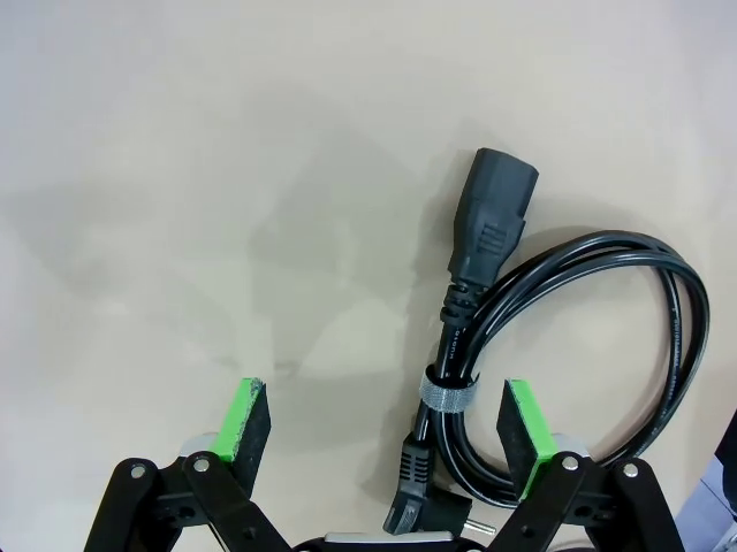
The camera sees the spot at pixel (196, 521) at a depth of 8.9 centimetres.
The picture puts the spot at pixel (577, 323) at a depth of 16.6 centimetres.
The distance of the spot at pixel (660, 422) from the spot at pixel (625, 79) is about 17.5 centimetres.
Between the spot at pixel (650, 397) and the spot at pixel (562, 27), the object deeper in the scene is the spot at pixel (650, 397).
In the comparison between the spot at pixel (660, 422) and the spot at pixel (625, 79), the closer to the camera is the spot at pixel (625, 79).
Relative to the camera, the spot at pixel (440, 397) sits at a depth of 14.9 centimetres.
The segment joining the spot at pixel (577, 323) and the spot at pixel (440, 397) has a length of 7.1 centimetres.
